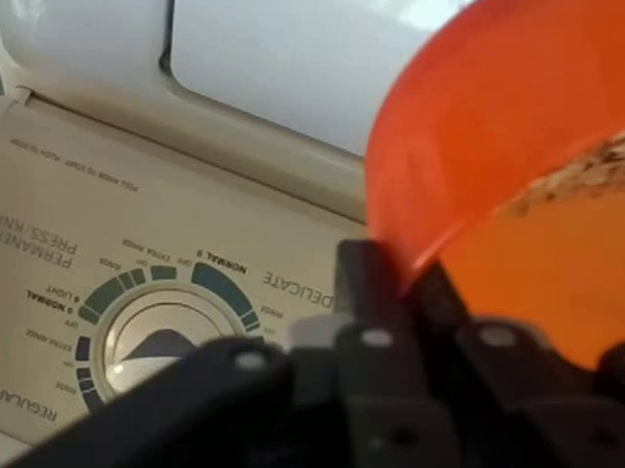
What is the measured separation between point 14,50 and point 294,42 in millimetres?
146

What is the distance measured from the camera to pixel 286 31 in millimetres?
338

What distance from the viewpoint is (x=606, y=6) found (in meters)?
0.15

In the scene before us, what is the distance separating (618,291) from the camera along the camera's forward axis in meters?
0.22

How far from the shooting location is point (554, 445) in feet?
0.33

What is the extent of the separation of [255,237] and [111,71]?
0.10 m

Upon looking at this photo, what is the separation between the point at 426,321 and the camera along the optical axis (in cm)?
14.1

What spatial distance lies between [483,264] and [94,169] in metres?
0.24

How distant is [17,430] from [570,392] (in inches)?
13.61

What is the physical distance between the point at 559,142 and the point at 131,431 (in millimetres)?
73

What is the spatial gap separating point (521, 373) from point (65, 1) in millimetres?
299

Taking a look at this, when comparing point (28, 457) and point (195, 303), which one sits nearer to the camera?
point (28, 457)

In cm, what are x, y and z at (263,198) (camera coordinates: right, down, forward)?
(-2.3, -1.7, 41.6)

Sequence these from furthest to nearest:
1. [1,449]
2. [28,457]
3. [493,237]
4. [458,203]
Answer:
1. [1,449]
2. [493,237]
3. [458,203]
4. [28,457]

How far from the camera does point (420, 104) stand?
0.16 metres

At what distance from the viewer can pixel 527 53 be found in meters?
0.15

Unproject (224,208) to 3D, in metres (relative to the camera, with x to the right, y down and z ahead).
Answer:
(-0.041, -0.012, 0.410)

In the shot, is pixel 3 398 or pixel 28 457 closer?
pixel 28 457

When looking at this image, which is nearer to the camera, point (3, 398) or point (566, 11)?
point (566, 11)

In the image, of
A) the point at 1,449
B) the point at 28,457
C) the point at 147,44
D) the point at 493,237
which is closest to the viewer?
the point at 28,457

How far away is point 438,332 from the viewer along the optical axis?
0.14 metres

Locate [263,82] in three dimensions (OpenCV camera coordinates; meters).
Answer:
(-0.021, -0.064, 0.373)

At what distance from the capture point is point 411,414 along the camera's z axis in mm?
104
